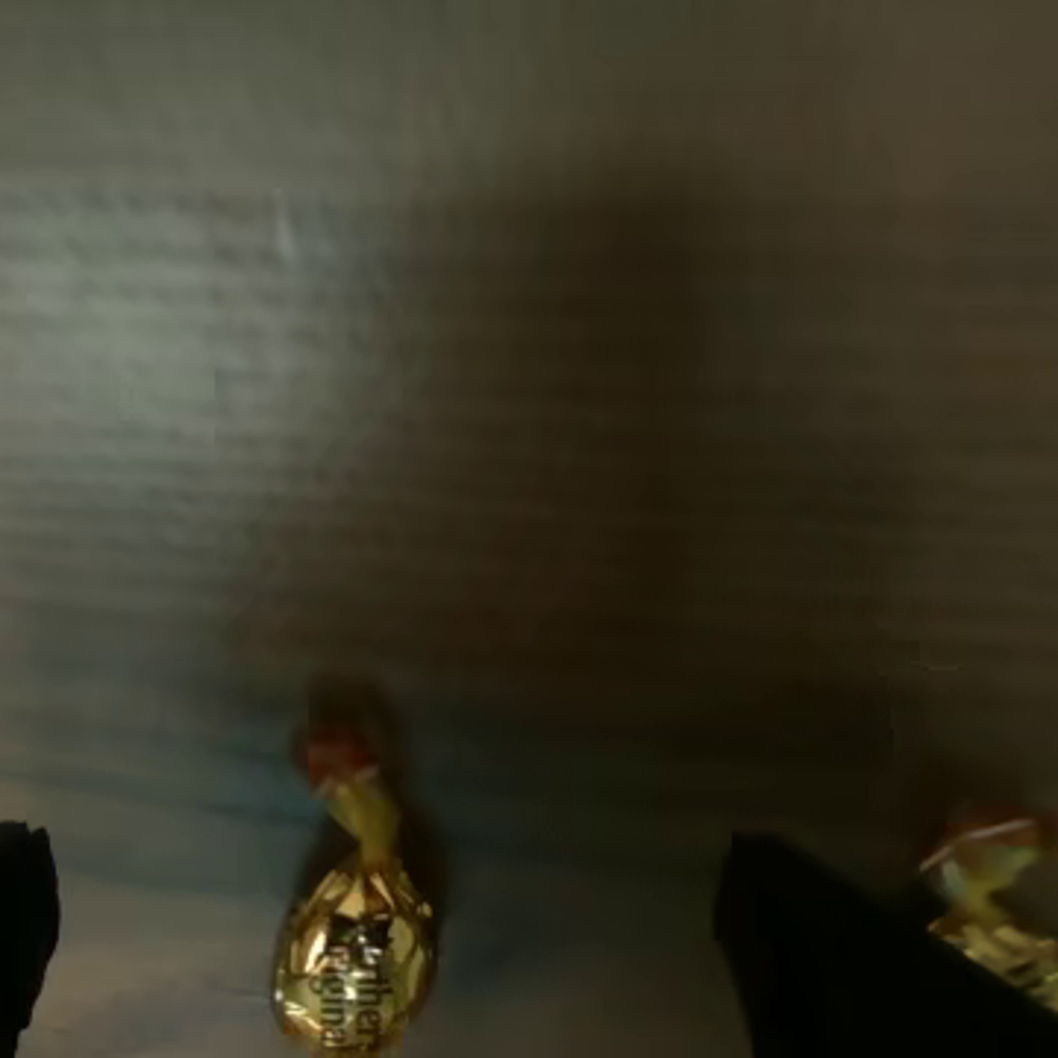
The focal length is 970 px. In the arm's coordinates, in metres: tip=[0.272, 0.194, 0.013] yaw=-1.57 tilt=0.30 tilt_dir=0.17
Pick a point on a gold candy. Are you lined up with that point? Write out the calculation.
Gold candy: pixel (351, 956)
Going straight down, the gripper lands at: (413, 732)
Gap right in the image: about -0.007 m
Gap up in the image: about -0.028 m
Image right, in the arm's axes = (cos(yaw), sin(yaw)) = (cos(-1.57), sin(-1.57)) = (0.001, -1.000)
Image up, in the arm's axes = (-sin(yaw), cos(yaw)) = (1.000, 0.001)
Move = gap right * image right + gap up * image up = -0.007 * (0.001, -1.000) + (-0.028) * (1.000, 0.001) = (-0.028, 0.007) m
New position = tip + move = (0.272, 0.194) + (-0.028, 0.007) = (0.244, 0.201) m
Length of the move = sqrt((-0.028)^2 + 0.007^2) = 0.029 m
Lined up (within 0.02 m)? 0.029 >= 0.02, so no
